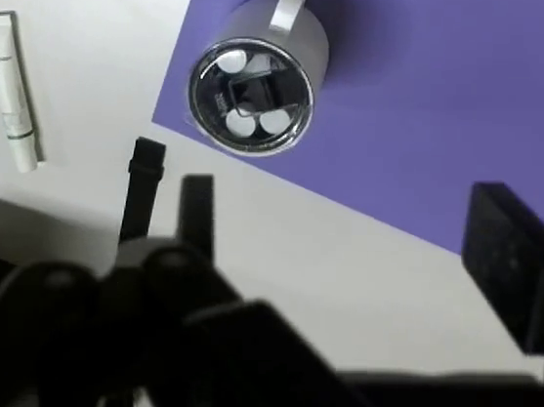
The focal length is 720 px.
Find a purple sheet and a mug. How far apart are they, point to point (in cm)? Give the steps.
Purple sheet: pixel (508, 27), depth ≈ 50.5 cm
Mug: pixel (256, 76), depth ≈ 47.0 cm
Gap in the image plane ≈ 18.3 cm
Depth gap = 50.5 - 47.0 = 3.5 cm
Total distance = √(gap in the image plane² + depth gap²) = √(18.3² + 3.5²) = 18.6 cm
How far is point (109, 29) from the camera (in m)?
0.585
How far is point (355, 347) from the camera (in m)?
0.675
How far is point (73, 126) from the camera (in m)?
0.638
